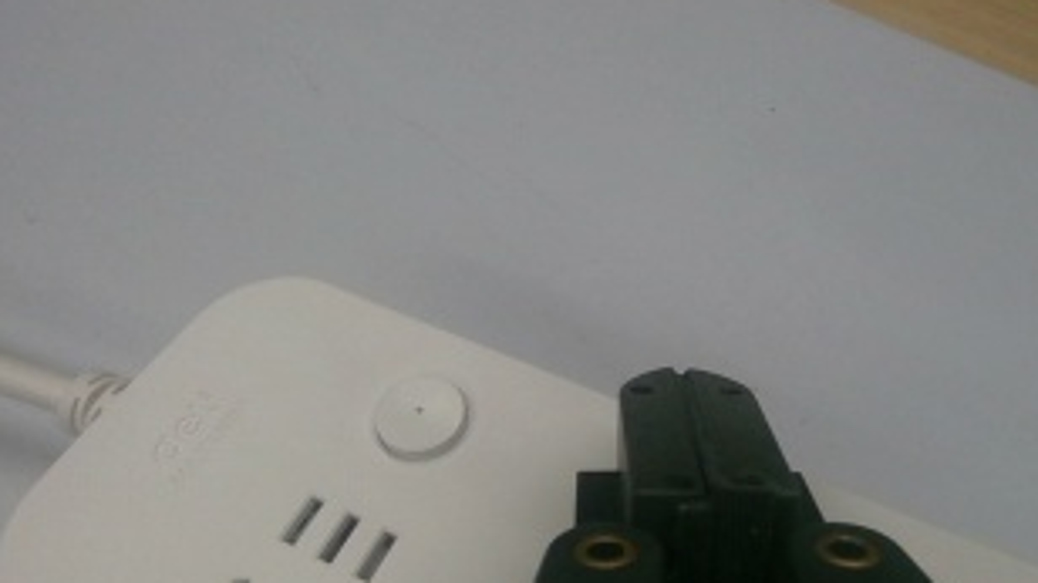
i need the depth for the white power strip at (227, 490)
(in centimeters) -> 10.7 cm
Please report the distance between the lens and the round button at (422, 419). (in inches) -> 4.5 in
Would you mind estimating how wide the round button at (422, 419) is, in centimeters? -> 1.4 cm
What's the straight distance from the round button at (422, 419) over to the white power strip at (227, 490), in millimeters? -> 30 mm
